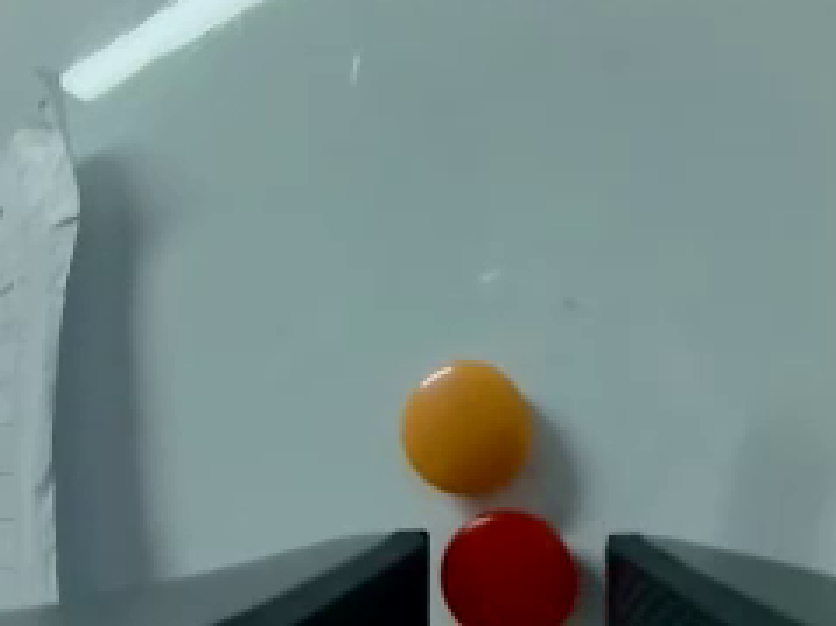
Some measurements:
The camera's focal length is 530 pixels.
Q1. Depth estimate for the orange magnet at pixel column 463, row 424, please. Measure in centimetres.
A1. 10.8 centimetres

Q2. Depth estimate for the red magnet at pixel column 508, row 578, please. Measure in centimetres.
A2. 10.2 centimetres

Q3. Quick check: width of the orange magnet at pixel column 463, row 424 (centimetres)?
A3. 2.8 centimetres

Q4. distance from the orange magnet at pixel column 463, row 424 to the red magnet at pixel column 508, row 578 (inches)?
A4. 1.3 inches

